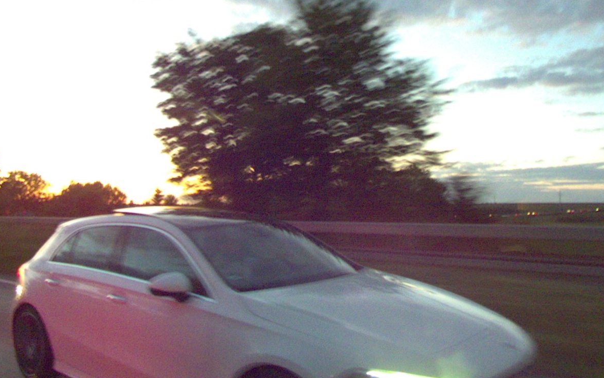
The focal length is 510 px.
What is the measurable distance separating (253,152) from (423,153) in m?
8.09

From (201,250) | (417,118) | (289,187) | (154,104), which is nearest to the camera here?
(201,250)

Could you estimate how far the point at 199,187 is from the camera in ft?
98.2

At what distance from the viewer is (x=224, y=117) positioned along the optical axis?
28828 mm

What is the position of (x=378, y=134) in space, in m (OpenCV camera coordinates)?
(3.00, -2.07, 20.63)

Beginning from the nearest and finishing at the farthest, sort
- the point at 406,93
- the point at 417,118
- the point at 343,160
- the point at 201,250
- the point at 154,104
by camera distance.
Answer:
1. the point at 201,250
2. the point at 417,118
3. the point at 406,93
4. the point at 343,160
5. the point at 154,104

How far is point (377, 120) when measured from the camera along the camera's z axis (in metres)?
20.4

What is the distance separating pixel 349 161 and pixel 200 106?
1110cm

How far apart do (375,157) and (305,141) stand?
3.23m

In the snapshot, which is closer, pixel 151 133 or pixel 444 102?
pixel 444 102

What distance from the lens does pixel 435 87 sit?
19332 mm

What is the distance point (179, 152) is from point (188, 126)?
3.11 metres

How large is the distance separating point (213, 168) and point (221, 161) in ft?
2.50

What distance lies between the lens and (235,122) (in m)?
25.4

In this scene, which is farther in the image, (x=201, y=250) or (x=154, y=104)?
(x=154, y=104)

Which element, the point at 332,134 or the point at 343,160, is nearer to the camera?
the point at 332,134

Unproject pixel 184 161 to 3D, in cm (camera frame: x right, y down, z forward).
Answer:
(-635, -145, 2708)

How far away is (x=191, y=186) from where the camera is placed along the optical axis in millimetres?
30427

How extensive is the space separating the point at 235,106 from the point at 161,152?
594cm

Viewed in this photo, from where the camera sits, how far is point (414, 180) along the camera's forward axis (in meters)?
26.3

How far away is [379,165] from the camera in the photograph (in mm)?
21076

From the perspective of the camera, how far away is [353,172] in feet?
74.0

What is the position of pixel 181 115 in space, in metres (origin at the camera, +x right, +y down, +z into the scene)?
(-5.97, -3.55, 24.99)
